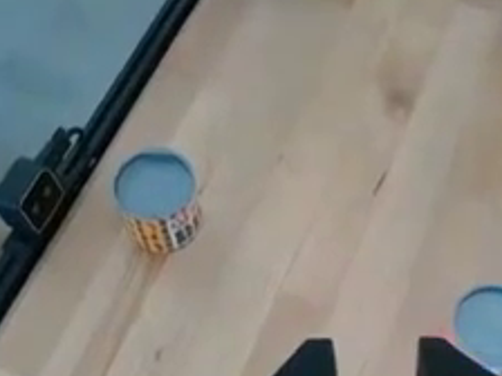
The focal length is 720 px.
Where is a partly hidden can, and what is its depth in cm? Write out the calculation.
Location: (155, 184)
Endpoints: (139, 152), (183, 247)
Apparent size = sqrt((183 - 139)^2 + (247 - 152)^2) = 105 px
True size: about 8.4 cm
Depth = focal length * true size / apparent size = 720 * 8.4 / 105 = 57.6 cm
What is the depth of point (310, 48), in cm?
69.2
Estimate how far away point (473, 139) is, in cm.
64.5
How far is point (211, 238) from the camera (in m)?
0.598
